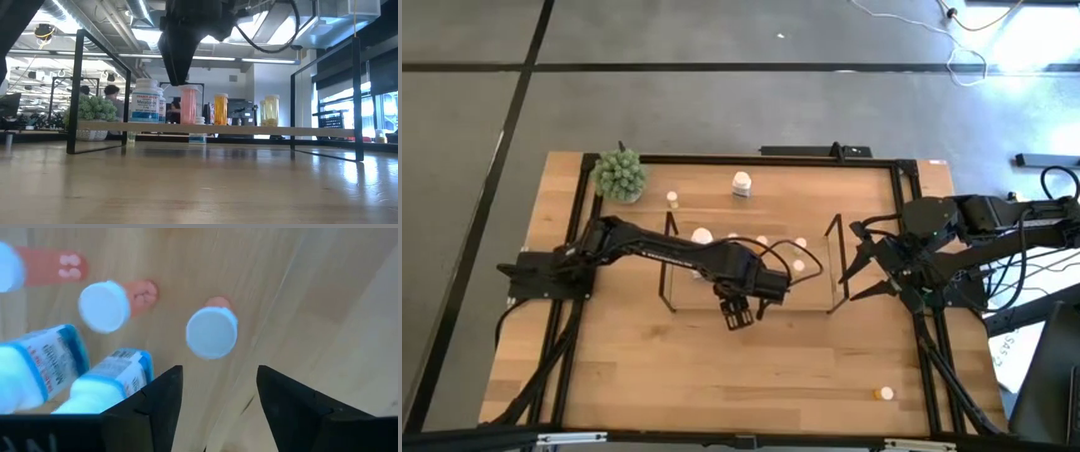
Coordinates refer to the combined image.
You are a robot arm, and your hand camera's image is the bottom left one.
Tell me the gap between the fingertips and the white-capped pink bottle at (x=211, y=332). 25 mm
